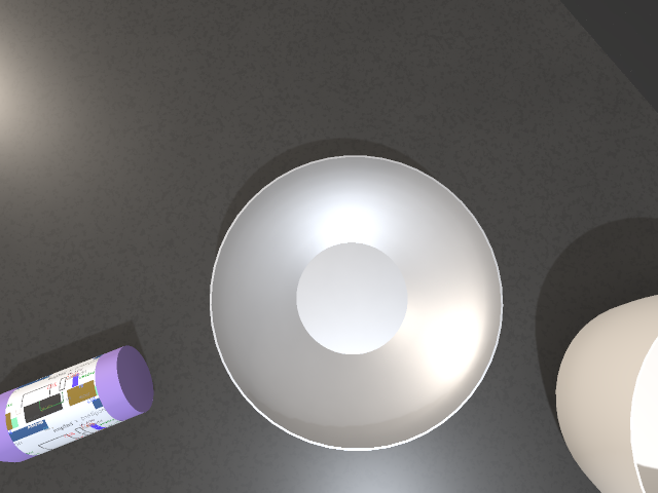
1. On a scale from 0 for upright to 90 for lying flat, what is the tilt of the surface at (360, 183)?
roughly 46 degrees
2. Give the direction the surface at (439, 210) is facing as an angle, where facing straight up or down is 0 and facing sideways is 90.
roughly 49 degrees
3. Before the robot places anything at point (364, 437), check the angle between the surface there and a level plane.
roughly 59 degrees
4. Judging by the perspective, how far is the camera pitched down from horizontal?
roughly 82 degrees
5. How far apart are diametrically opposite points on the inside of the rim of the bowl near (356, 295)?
roughly 0.195 metres
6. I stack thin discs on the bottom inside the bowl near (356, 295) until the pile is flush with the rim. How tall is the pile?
roughly 0.048 metres
